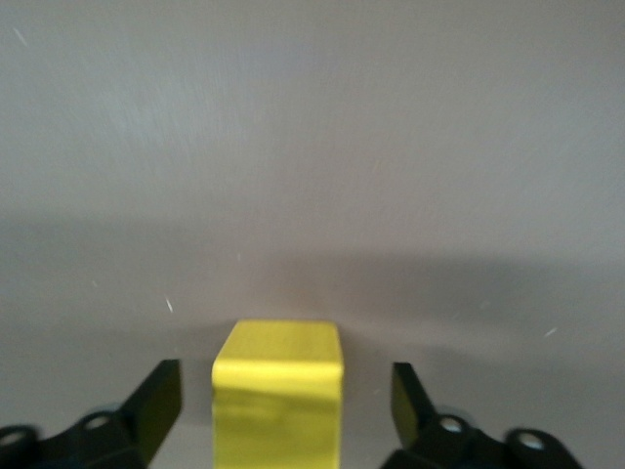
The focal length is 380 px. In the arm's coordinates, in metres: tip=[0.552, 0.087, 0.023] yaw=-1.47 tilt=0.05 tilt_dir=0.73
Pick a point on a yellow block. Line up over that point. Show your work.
Yellow block: pixel (276, 368)
Where the gripper would land: (290, 373)
Offset right in the image: about -0.003 m
Offset up in the image: about 0.013 m
Image right, in the arm's axes = (cos(yaw), sin(yaw)) = (cos(-1.47), sin(-1.47)) = (0.101, -0.995)
Image up, in the arm's axes = (-sin(yaw), cos(yaw)) = (0.995, 0.101)
Move = offset right * image right + offset up * image up = -0.003 * (0.101, -0.995) + 0.013 * (0.995, 0.101) = (0.013, 0.004) m
Goal = tip + move = (0.552, 0.087) + (0.013, 0.004) = (0.565, 0.091) m
Distance to move = sqrt(0.013^2 + 0.004^2) = 0.014 m
Already lined up (within 0.02 m)? 0.014 < 0.02, so yes
